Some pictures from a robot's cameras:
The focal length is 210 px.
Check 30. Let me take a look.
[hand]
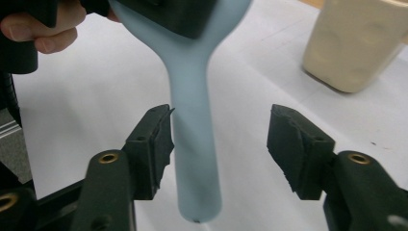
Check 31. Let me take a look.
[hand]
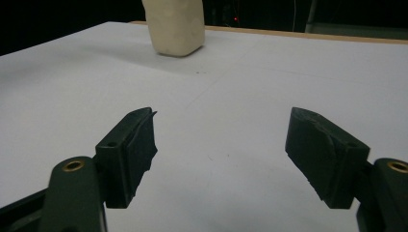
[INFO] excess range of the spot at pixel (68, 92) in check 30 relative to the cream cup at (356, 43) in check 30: 6.9 cm
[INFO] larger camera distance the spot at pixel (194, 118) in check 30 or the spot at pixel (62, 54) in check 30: the spot at pixel (62, 54) in check 30
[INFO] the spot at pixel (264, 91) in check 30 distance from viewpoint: 26.2 cm
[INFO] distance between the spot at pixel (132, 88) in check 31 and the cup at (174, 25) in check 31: 12.0 cm
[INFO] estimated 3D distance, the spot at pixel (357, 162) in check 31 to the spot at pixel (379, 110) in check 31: 19.3 cm
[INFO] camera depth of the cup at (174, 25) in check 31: 32.7 cm
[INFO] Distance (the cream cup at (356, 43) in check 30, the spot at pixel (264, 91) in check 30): 10.2 cm
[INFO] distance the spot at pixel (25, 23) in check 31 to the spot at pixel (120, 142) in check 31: 87.3 cm
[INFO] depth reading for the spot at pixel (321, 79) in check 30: 26.2 cm
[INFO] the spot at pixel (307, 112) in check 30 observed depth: 23.9 cm
